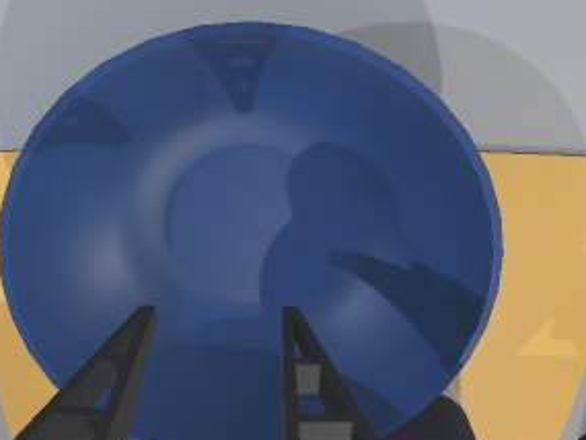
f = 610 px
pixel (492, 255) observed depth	16 cm
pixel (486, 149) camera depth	20 cm
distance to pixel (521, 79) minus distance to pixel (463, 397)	-5 cm
